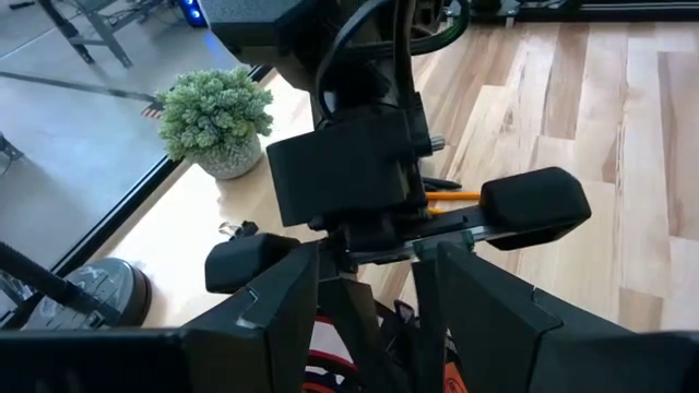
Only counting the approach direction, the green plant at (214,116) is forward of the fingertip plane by 13.3 in.
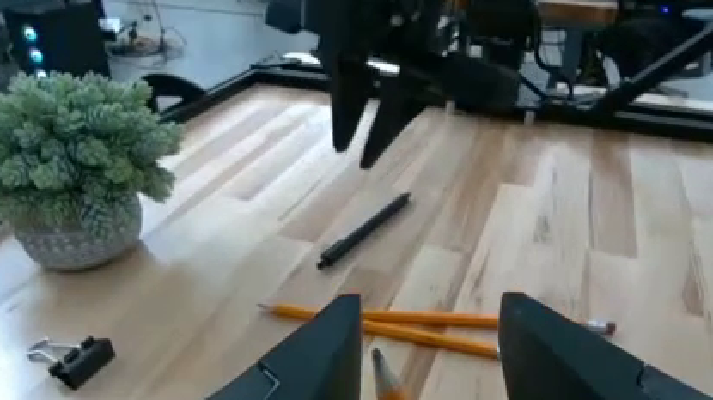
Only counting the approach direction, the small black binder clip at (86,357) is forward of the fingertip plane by 7.7 in.
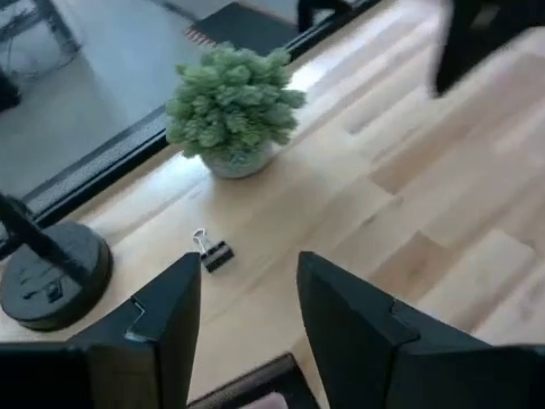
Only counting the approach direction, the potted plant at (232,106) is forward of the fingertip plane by 11.1 in.
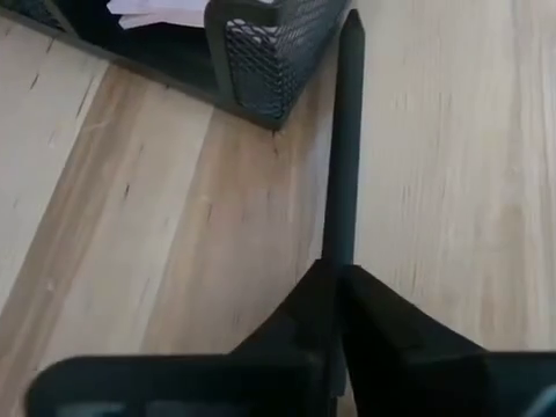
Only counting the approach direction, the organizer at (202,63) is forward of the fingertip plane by 1.2 in.
